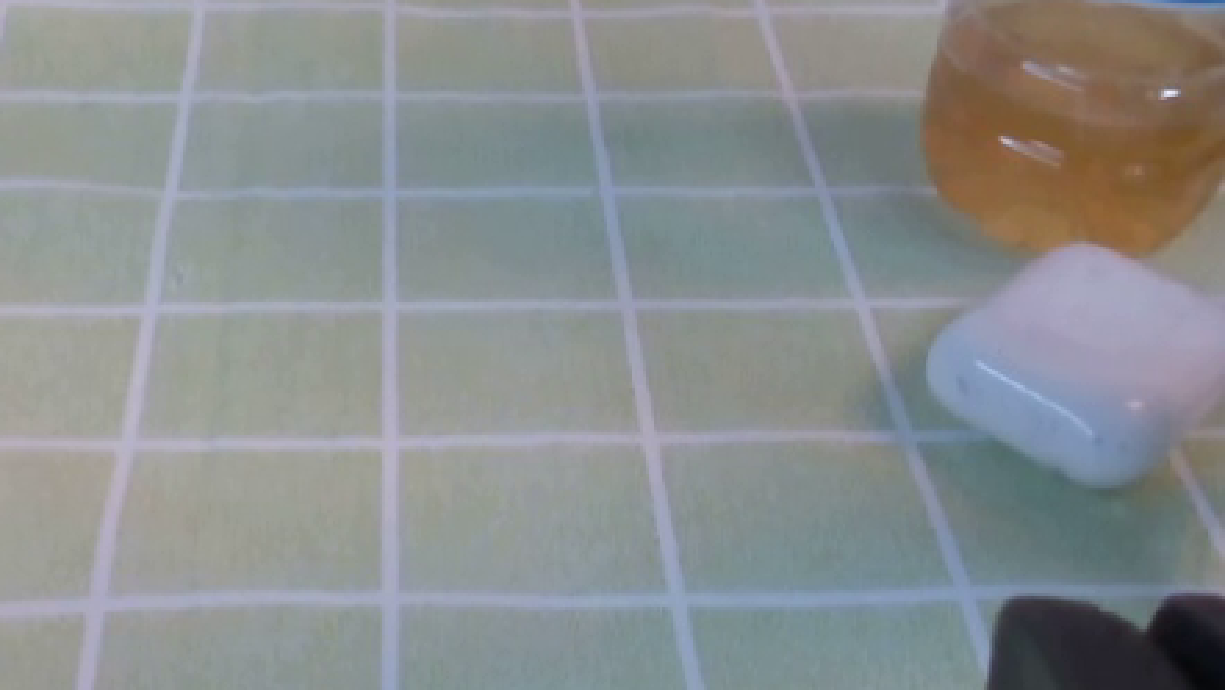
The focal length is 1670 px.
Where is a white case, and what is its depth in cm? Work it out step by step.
Pixel: (1087, 361)
Endpoints: (985, 302), (1197, 423)
Span in the image = √((1197 − 985)² + (423 − 302)²) = 244 px
Physical span ≈ 4.2 cm
Distance = focal length × physical span / span in the image = 1670 × 4.2 / 244 = 28.7 cm
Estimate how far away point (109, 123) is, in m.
0.38
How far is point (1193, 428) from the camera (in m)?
0.32
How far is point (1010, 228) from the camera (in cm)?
35.4
